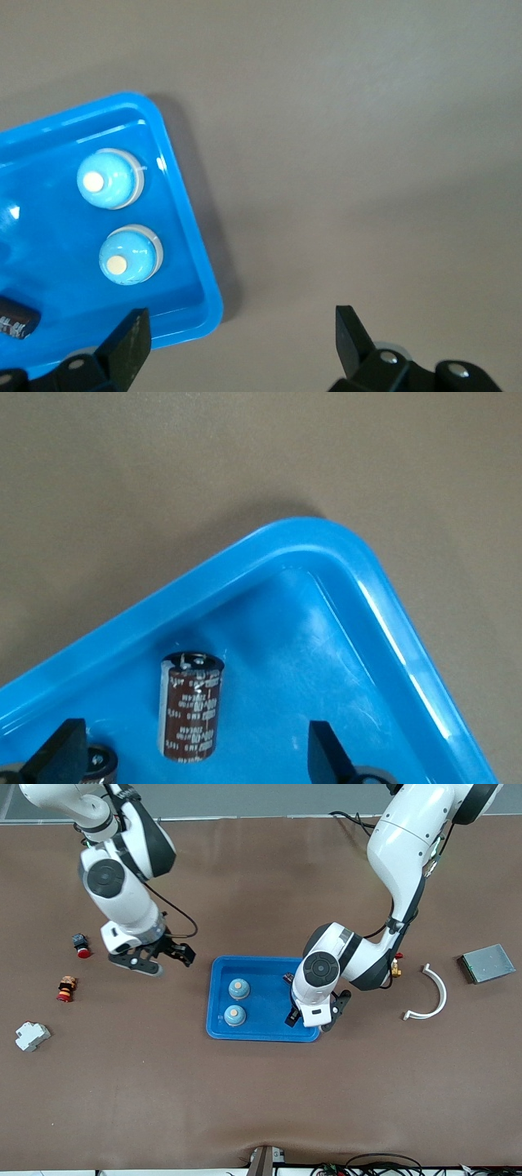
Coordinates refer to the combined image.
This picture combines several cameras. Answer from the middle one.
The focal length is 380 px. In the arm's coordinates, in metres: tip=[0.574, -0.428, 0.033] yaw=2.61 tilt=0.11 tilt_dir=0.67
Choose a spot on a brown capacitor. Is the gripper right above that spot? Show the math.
Brown capacitor: at (190, 703)
Going straight down, the gripper lands at: (199, 729)
Gap right in the picture ≈ -0.004 m
Gap up in the picture ≈ 0.014 m
Picture right, in the arm's axes = (cos(yaw), sin(yaw)) = (cos(2.61), sin(2.61)) = (-0.862, 0.507)
Picture up, in the arm's axes = (-sin(yaw), cos(yaw)) = (-0.507, -0.862)
Move = gap right * picture right + gap up * picture up = -0.004 * (-0.862, 0.507) + 0.014 * (-0.507, -0.862) = (-0.004, -0.014) m
Goal = tip + move = (0.574, -0.428) + (-0.004, -0.014) = (0.570, -0.442) m
Length of the move = sqrt((-0.004)^2 + (-0.014)^2) = 0.015 m
Lined up (within 0.02 m)? 0.015 < 0.02, so yes
